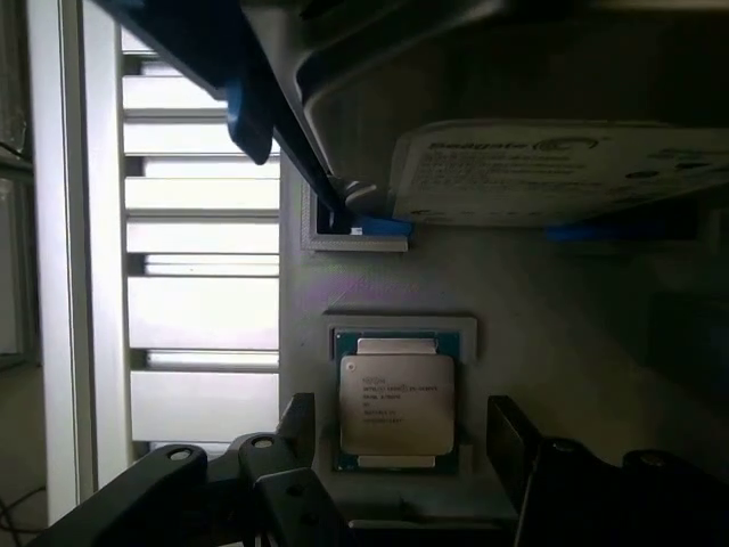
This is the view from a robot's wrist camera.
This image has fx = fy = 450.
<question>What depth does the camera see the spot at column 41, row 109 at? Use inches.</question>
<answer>7.0 inches</answer>
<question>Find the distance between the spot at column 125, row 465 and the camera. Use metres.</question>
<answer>0.188 metres</answer>
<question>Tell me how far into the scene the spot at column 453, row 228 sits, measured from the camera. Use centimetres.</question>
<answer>17.2 centimetres</answer>
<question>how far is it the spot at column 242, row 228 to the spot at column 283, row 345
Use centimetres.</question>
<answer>5.0 centimetres</answer>
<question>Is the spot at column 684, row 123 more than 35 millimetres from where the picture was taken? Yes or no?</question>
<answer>yes</answer>
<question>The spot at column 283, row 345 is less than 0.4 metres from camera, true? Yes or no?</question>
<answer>yes</answer>
